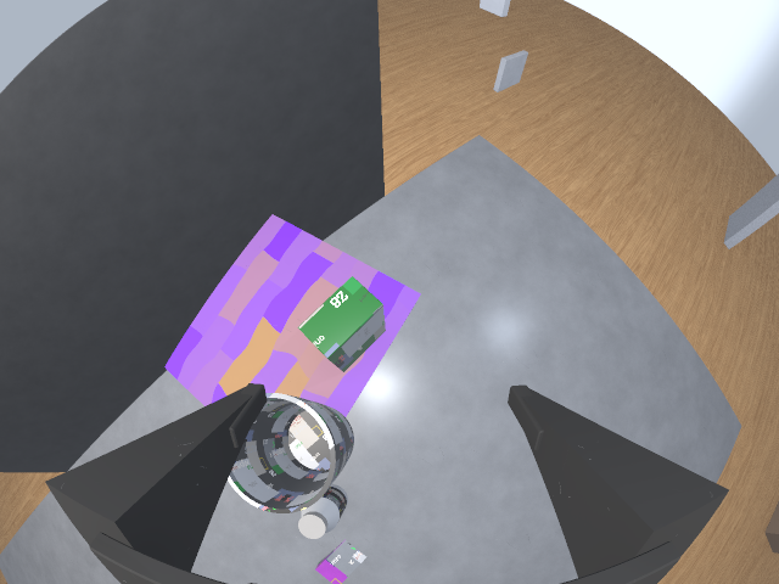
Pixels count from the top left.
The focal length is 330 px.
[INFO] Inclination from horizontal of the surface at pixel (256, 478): 89 degrees
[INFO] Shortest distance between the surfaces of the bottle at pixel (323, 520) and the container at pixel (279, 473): 0.015 meters
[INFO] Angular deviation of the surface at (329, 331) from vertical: 90 degrees
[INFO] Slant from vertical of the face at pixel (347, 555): 65 degrees
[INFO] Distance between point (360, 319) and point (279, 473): 0.213 meters
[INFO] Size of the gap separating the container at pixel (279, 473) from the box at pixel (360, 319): 0.050 meters
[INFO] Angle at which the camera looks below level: 69 degrees
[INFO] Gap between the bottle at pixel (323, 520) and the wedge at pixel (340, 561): 0.046 meters
